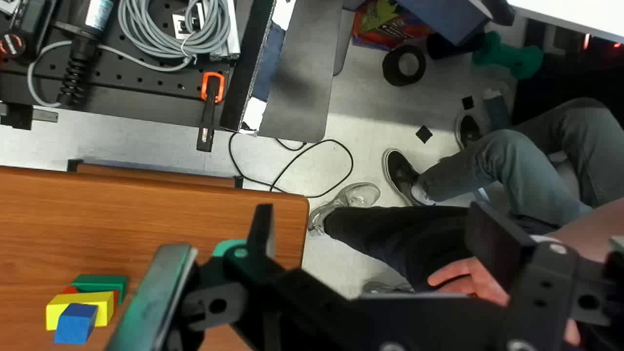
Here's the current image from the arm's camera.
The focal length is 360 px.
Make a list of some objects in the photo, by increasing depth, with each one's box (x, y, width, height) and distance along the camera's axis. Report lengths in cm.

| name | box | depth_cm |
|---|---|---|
| blue block | [54, 303, 44, 42] | 36.3 |
| yellow block | [46, 292, 69, 39] | 39.7 |
| green block | [71, 274, 57, 31] | 44.5 |
| coiled gray cable | [118, 0, 113, 58] | 46.4 |
| orange and black clamp | [196, 72, 29, 80] | 49.3 |
| black tape roll | [382, 45, 44, 41] | 133.3 |
| silver shoe | [308, 182, 72, 53] | 134.8 |
| black shoe | [383, 149, 39, 57] | 135.8 |
| green dumbbell | [472, 31, 72, 49] | 143.4 |
| black shoe | [455, 114, 28, 36] | 146.8 |

